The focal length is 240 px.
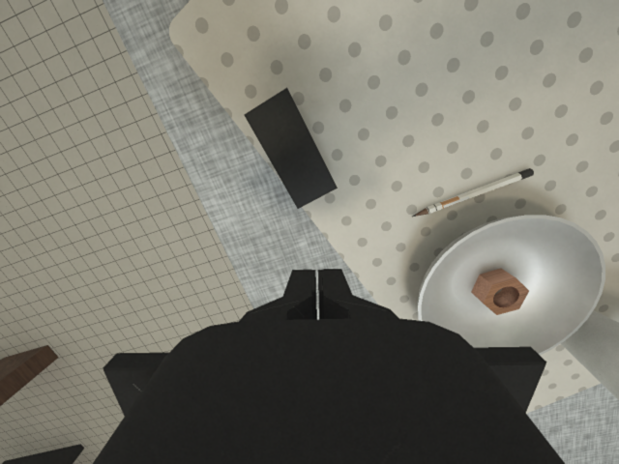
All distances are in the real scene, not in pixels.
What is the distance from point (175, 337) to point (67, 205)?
68.0cm

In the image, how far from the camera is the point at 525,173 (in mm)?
219

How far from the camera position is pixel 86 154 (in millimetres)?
841

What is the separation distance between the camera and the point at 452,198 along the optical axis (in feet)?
0.753

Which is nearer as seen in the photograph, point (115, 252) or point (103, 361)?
point (115, 252)

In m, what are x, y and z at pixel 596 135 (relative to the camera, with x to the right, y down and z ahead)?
(0.251, -0.084, 0.214)

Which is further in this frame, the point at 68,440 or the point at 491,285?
the point at 68,440

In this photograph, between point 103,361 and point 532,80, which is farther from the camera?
point 103,361

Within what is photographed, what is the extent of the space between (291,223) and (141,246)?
0.958 meters

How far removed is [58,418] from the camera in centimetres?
130.8

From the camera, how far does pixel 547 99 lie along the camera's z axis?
0.671 feet

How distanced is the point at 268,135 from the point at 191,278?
0.974 m

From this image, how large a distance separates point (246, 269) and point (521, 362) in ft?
0.773

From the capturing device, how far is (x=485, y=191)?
225mm

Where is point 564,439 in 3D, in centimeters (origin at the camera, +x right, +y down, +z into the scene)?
(36.5, 29.7, 35.0)

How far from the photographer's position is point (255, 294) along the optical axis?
0.275 m

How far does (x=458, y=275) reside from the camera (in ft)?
0.847
